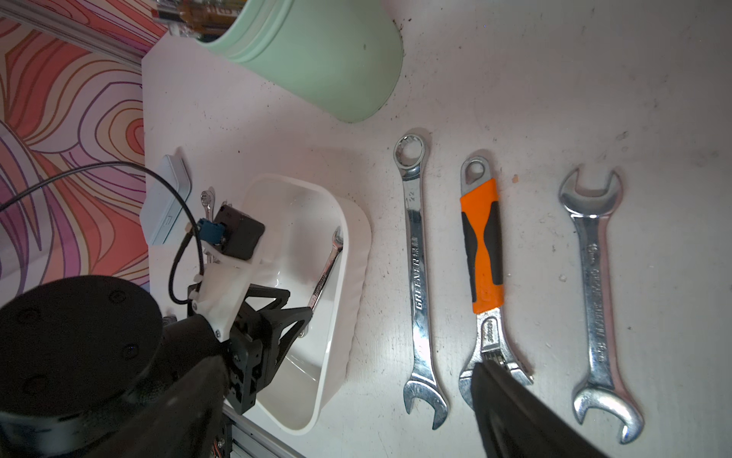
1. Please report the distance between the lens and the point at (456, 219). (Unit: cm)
23.5 cm
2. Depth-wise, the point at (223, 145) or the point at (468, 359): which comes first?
The point at (468, 359)
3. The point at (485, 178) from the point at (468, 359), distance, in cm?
15.0 cm
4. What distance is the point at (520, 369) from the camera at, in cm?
20.3 cm
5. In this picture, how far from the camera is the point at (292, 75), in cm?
19.8 cm
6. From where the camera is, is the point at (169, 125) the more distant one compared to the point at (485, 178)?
Yes
